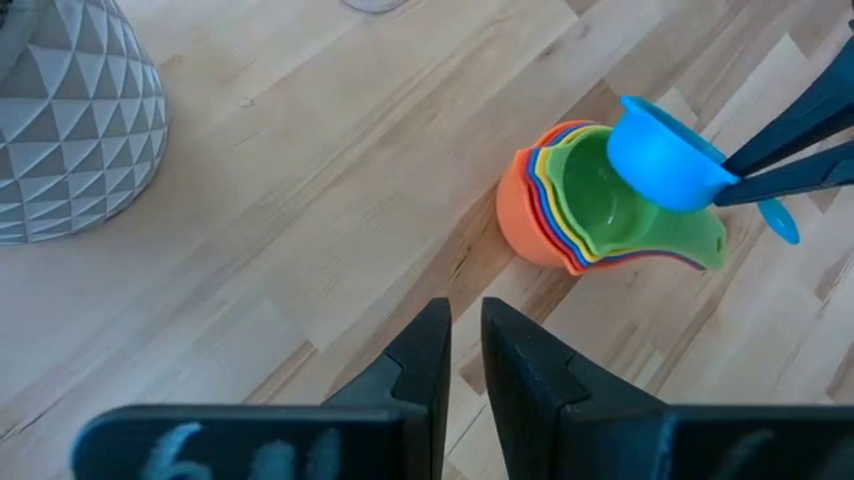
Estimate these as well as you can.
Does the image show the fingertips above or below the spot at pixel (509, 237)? below
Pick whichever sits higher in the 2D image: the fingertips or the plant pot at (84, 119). the plant pot at (84, 119)
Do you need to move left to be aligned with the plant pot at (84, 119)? yes
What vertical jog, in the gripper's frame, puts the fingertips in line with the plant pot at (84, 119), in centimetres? 4.5 cm up
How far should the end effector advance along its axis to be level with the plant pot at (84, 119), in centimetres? 5.8 cm
